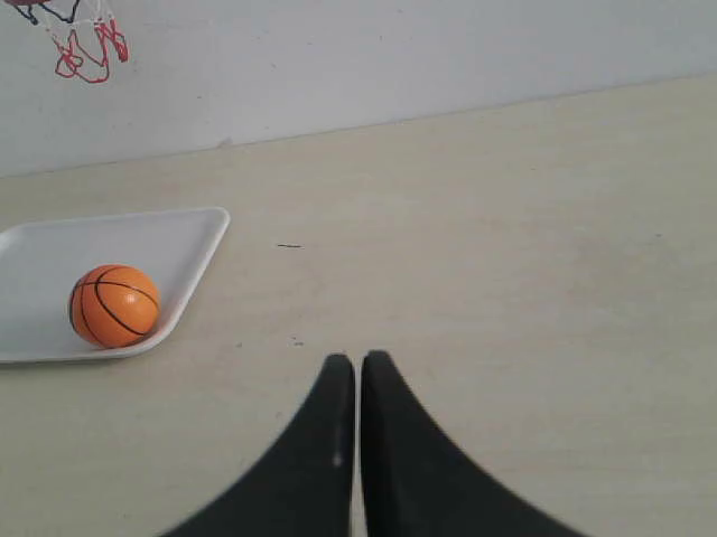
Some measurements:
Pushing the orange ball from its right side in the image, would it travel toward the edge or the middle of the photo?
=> the edge
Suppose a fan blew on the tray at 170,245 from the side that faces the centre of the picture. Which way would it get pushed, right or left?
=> left
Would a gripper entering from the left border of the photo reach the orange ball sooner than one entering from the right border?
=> yes
